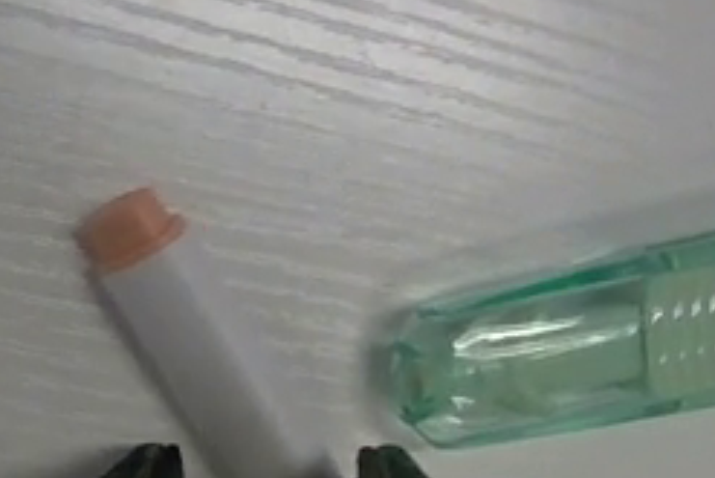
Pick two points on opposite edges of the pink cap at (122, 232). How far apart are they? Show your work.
Physical span ≈ 1.1 cm
Edges: (89, 254), (165, 206)
Span in the image = √((165 − 89)² + (254 − 206)²) = 90 px
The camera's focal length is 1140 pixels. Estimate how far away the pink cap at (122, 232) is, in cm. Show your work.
Depth = focal length × physical span / span in the image = 1140 × 1.1 / 90 = 13.9 cm
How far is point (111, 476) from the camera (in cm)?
13.0
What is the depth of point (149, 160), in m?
0.145
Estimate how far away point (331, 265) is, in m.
0.155
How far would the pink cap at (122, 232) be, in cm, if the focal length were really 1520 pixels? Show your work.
Depth = focal length × physical span / span in the image = 1520 × 1.1 / 90 = 18.6 cm
